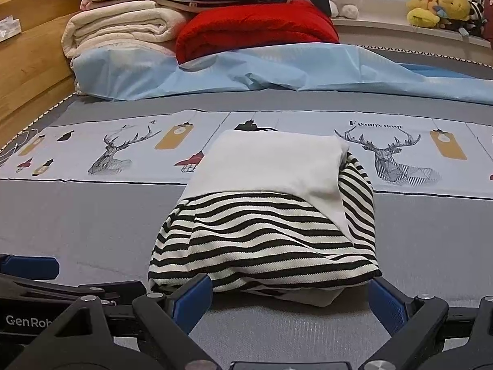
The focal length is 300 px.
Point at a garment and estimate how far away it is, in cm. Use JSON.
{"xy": [290, 237], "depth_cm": 30.4}
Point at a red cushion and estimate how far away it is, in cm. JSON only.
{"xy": [216, 31], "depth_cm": 83.9}
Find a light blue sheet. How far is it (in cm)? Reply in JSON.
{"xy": [110, 73], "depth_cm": 87.6}
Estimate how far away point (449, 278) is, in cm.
33.0
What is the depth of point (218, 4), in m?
0.881
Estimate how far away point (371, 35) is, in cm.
122.4
